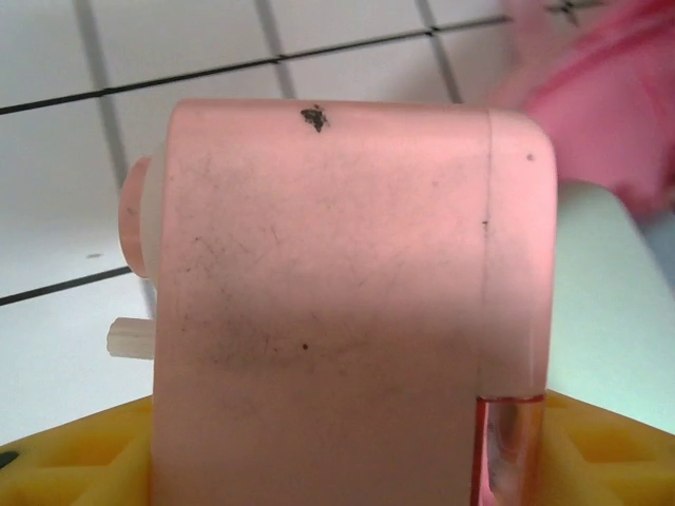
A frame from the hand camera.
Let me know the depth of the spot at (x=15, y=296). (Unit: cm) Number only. 20.8
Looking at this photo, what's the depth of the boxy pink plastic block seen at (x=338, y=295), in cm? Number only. 6.4
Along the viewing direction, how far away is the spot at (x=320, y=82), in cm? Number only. 24.6
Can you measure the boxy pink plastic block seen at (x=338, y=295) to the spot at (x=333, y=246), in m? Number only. 0.008
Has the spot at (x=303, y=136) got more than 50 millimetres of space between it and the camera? Yep.
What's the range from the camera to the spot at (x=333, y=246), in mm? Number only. 64
